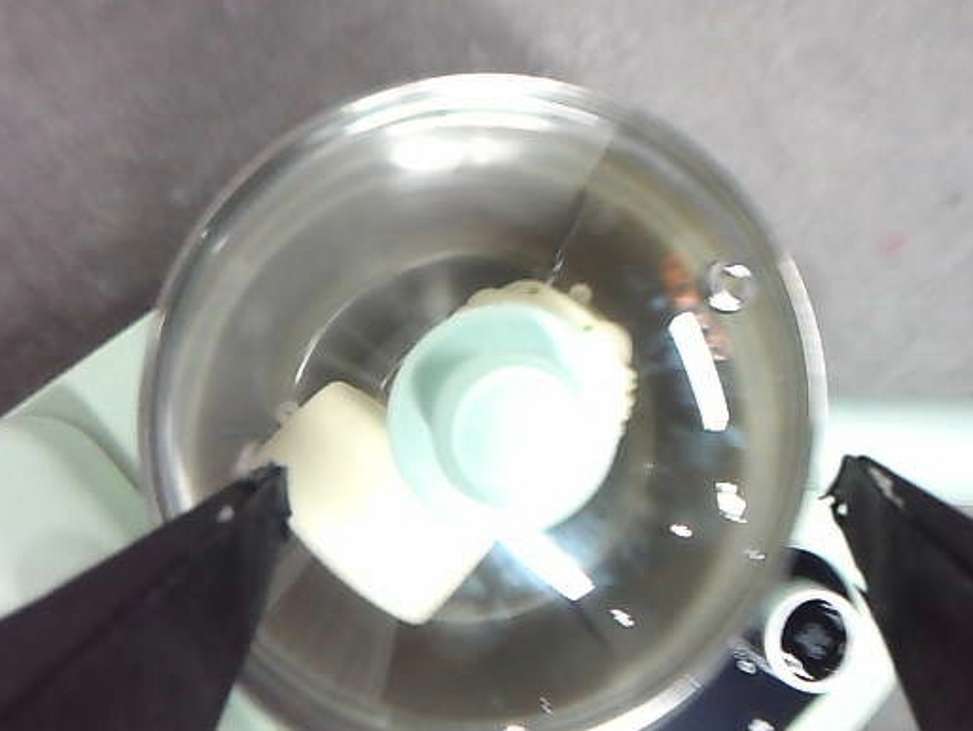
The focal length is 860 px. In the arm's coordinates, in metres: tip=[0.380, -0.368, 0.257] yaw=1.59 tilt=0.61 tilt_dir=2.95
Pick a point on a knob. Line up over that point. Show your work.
Knob: at (515, 413)
Where the gripper would land: (542, 487)
Gap right in the image ≈ -0.005 m
Gap up in the image ≈ 0.014 m
Image right, in the arm's axes = (cos(yaw), sin(yaw)) = (cos(1.59), sin(1.59)) = (-0.019, 1.000)
Image up, in the arm's axes = (-sin(yaw), cos(yaw)) = (-1.000, -0.019)
Move = gap right × image right + gap up × image up = -0.005 × (-0.019, 1.000) + 0.014 × (-1.000, -0.019) = (-0.014, -0.005) m
Goal = tip + move = (0.380, -0.368) + (-0.014, -0.005) = (0.366, -0.373) m
Distance to move = √((-0.014)² + (-0.005)²) = 0.015 m
Already lined up (within 0.02 m)? 0.015 < 0.02, so yes
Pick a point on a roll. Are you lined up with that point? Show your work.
Roll: at (354, 500)
Where the gripper would land: (542, 487)
Gap right in the image ≈ -0.039 m
Gap up in the image ≈ -0.002 m
Image right, in the arm's axes = (cos(yaw), sin(yaw)) = (cos(1.59), sin(1.59)) = (-0.019, 1.000)
Image up, in the arm's axes = (-sin(yaw), cos(yaw)) = (-1.000, -0.019)
Move = gap right × image right + gap up × image up = -0.039 × (-0.019, 1.000) + (-0.002) × (-1.000, -0.019) = (0.003, -0.039) m
Goal = tip + move = (0.380, -0.368) + (0.003, -0.039) = (0.383, -0.407) m
Distance to move = √(0.003² + (-0.039)²) = 0.039 m
Lined up (within 0.02 m)? 0.039 ≥ 0.02, so no
